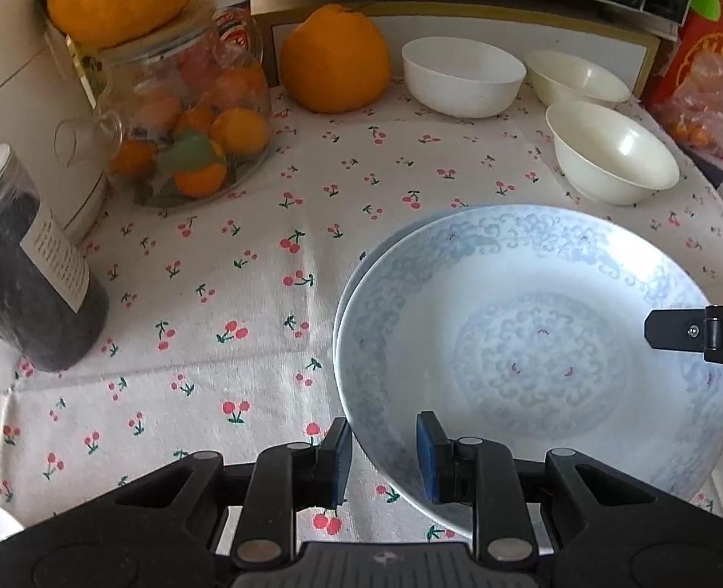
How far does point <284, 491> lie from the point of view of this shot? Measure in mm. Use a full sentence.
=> Point <284, 491> sits 77 mm from the camera.
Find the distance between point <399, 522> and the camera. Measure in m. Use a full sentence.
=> Seen from the camera, point <399, 522> lies at a depth of 0.162 m.
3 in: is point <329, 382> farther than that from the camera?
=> yes
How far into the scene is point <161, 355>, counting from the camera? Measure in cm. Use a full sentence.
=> The camera sees point <161, 355> at a depth of 21.2 cm.
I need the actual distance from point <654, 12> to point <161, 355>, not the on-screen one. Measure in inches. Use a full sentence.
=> The distance from point <654, 12> to point <161, 355> is 22.6 in.
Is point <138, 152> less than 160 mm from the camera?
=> no
